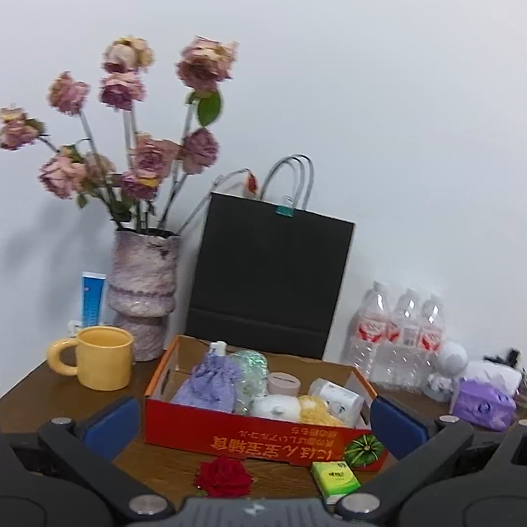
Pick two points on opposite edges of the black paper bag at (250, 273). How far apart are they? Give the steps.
Real size ≈ 24.7 cm
Edges: (197, 262), (338, 292)
Size in the image = √((338 - 197)² + (292 - 262)²) = 144 px
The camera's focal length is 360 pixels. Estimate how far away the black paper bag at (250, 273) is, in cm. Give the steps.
Depth = focal length · real size / size in the image = 360 · 24.7 / 144 = 61.8 cm
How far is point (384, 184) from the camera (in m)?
0.687
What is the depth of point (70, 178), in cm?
44.7
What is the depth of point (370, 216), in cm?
70.4
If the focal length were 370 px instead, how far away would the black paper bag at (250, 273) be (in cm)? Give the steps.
Depth = focal length · real size / size in the image = 370 · 24.7 / 144 = 63.5 cm
